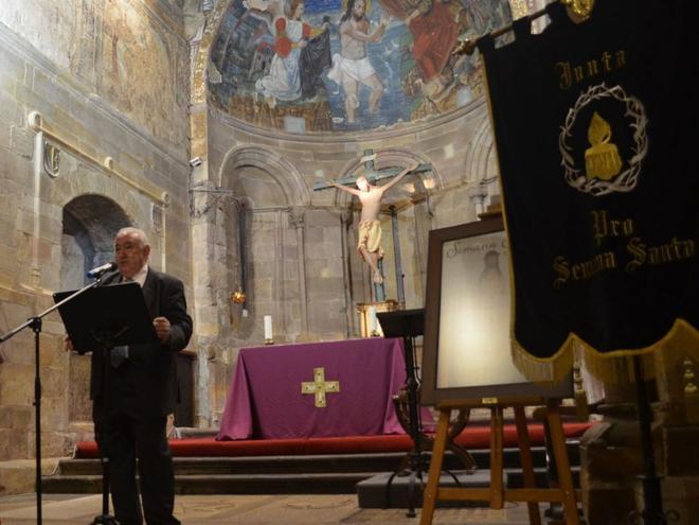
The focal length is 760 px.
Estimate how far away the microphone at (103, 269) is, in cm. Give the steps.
Opposite edges: (87, 277), (116, 264)
Real size across the view ≈ 15.8 cm
Size in pixels = sqrt((116 - 87)^2 + (277 - 264)^2) = 32 px
Depth = focal length * real size / size in pixels = 760 * 15.8 / 32 = 375.2 cm
